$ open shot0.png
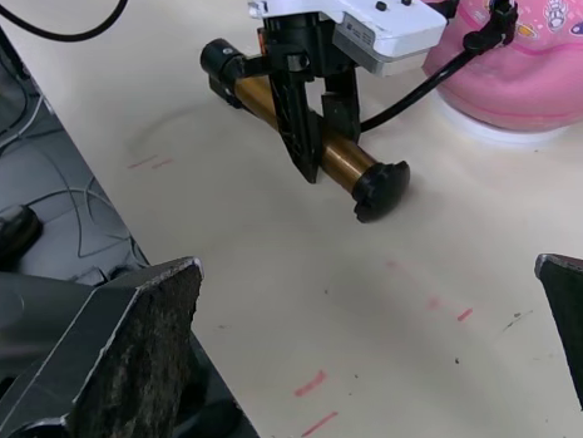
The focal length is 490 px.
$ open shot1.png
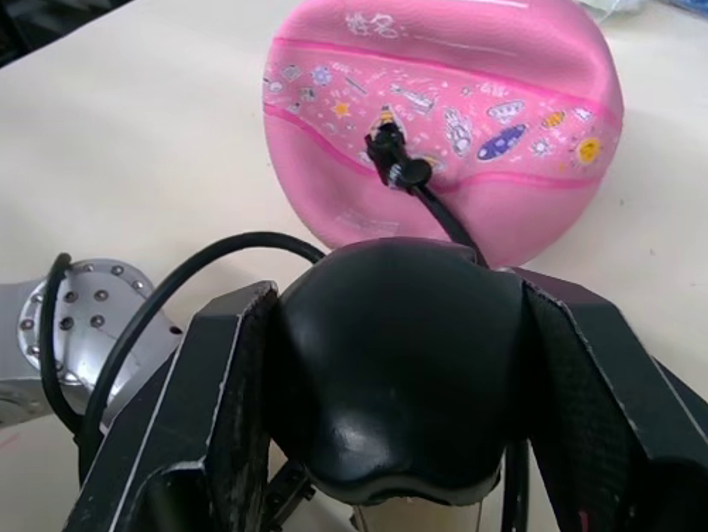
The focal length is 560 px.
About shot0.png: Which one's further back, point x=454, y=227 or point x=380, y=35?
point x=454, y=227

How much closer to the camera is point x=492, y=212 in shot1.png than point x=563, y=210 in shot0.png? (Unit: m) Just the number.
0.076

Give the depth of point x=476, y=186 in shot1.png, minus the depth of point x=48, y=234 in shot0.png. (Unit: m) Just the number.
-0.863

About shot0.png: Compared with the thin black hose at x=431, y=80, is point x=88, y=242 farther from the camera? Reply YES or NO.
YES.

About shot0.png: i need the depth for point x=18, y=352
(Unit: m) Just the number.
0.365

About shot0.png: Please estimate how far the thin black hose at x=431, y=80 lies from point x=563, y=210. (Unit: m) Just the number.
0.126

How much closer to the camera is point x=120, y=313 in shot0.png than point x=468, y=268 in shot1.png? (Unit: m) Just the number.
0.022

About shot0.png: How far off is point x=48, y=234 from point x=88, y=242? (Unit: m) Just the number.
0.097

